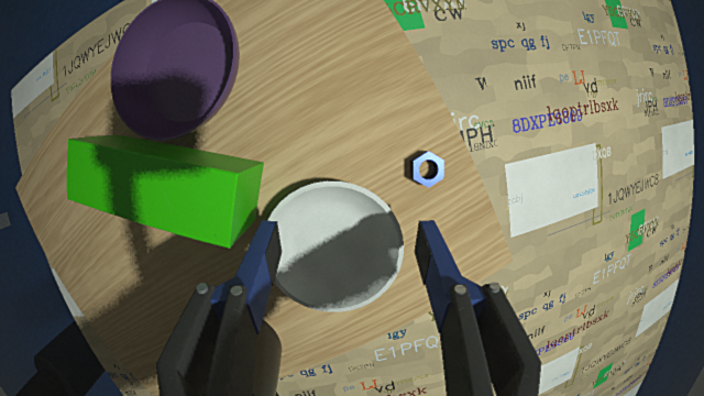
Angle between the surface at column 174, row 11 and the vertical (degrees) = 22
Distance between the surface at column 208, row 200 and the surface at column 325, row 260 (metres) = 0.089
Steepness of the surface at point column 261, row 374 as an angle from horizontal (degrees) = 89
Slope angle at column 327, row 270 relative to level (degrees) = 0
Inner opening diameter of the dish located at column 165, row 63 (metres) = 0.088
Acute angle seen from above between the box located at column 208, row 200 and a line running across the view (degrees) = 12
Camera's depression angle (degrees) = 77
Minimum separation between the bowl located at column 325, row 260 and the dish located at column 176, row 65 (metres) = 0.064
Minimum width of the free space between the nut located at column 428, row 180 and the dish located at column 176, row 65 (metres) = 0.114
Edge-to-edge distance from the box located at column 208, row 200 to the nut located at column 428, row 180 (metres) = 0.092
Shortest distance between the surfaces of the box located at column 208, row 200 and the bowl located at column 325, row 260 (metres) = 0.010
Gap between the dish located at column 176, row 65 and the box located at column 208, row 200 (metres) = 0.005
